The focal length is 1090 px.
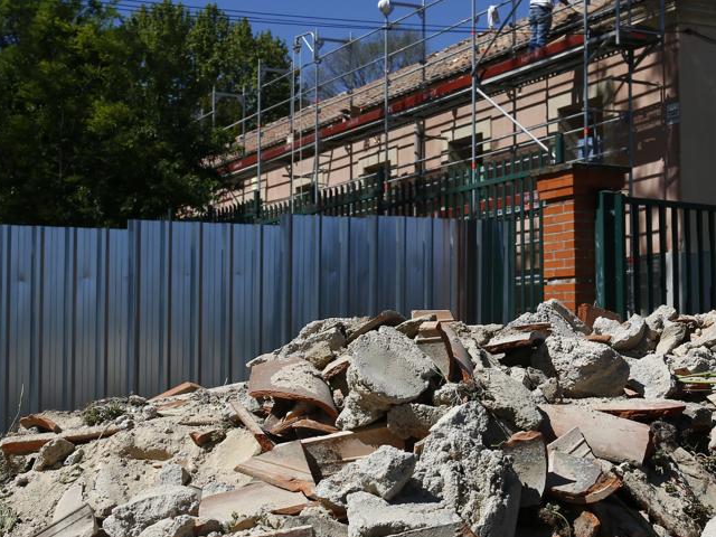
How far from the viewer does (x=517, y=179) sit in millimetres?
10028

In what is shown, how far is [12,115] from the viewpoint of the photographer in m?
16.0

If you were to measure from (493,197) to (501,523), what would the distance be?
19.7 feet

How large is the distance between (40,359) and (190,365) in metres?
1.11

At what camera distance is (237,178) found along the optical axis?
24.7 meters

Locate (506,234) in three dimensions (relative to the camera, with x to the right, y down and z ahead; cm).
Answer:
(137, -32, 1002)

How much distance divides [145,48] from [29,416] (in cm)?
1083

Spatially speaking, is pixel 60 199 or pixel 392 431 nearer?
pixel 392 431

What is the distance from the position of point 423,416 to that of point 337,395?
711 mm

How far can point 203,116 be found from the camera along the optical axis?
22181 millimetres

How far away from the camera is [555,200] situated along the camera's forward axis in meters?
9.63

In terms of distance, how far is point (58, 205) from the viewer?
16.1m

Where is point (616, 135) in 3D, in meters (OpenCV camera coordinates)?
(3.35, -1.72, 13.85)

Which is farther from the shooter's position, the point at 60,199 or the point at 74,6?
the point at 74,6

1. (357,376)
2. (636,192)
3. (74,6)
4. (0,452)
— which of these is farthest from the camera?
(74,6)

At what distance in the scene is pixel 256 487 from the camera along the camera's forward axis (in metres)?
5.24

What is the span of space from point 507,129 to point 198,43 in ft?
81.2

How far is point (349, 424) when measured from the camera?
5.60m

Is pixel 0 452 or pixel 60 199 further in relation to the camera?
pixel 60 199

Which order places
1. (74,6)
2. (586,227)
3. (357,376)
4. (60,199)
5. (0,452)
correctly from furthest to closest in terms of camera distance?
(74,6), (60,199), (586,227), (0,452), (357,376)

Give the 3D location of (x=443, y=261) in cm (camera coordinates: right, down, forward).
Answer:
(78, -7, 985)

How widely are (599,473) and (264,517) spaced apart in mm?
1586

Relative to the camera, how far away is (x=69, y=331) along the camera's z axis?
8109 millimetres
